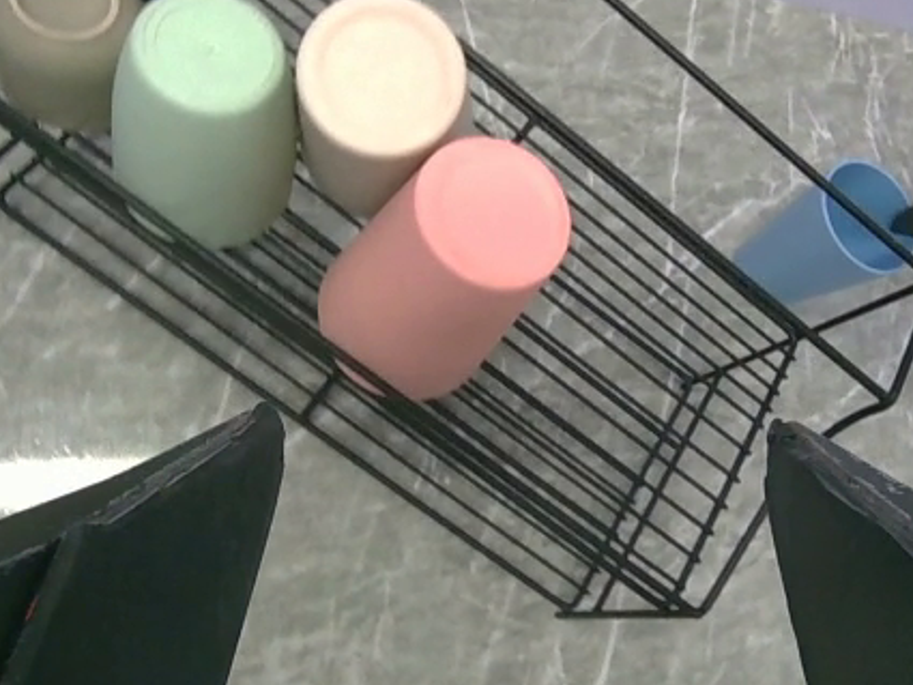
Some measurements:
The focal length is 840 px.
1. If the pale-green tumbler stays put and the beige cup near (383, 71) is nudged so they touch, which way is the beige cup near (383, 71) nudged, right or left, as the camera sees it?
left
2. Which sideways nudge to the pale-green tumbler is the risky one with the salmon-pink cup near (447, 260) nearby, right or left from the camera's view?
right
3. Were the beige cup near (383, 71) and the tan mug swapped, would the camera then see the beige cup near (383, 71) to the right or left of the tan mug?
left
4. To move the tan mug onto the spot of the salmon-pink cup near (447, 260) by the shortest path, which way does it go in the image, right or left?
right
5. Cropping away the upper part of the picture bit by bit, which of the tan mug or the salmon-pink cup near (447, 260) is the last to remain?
the salmon-pink cup
